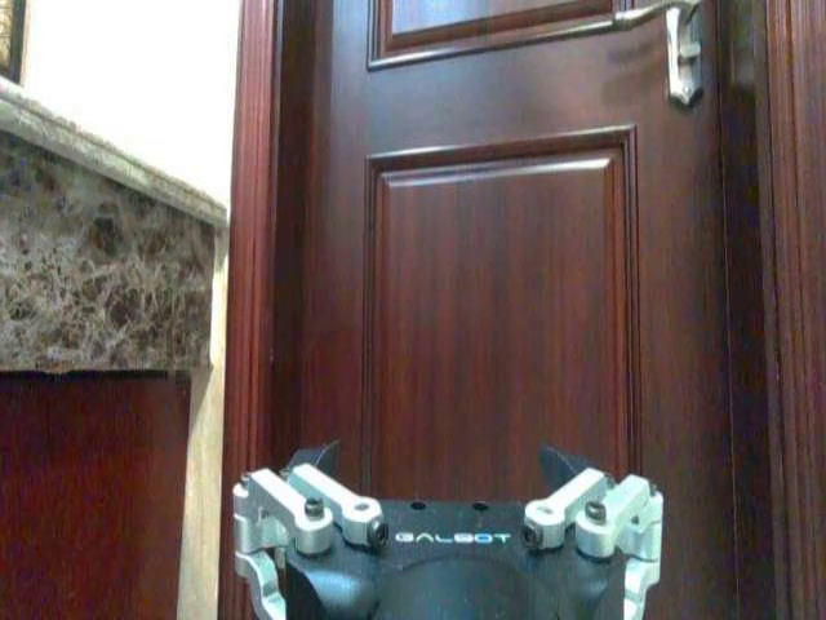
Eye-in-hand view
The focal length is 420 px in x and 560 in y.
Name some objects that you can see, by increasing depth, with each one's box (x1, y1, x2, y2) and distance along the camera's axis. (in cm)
- marble counter: [0, 83, 226, 372]; 53.2 cm
- brown wooden door: [276, 0, 734, 619]; 71.4 cm

